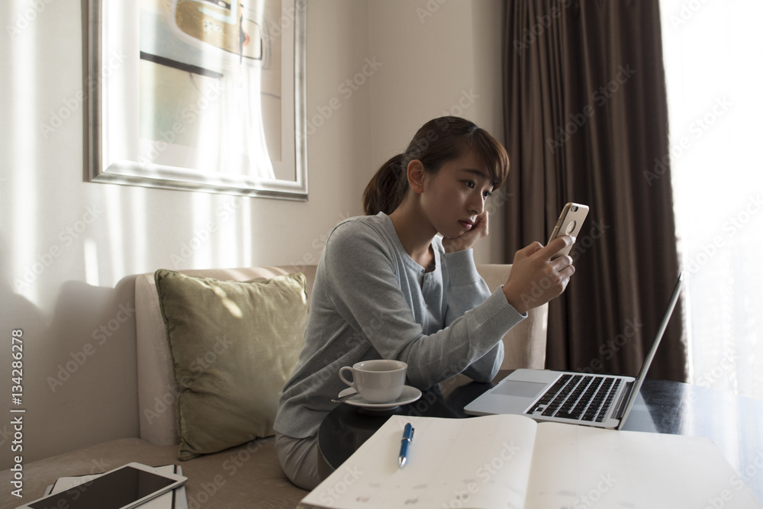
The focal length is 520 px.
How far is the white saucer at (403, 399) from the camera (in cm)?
81.8
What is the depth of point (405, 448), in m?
0.58
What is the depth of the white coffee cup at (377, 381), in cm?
79.9
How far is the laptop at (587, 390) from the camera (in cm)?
84.0
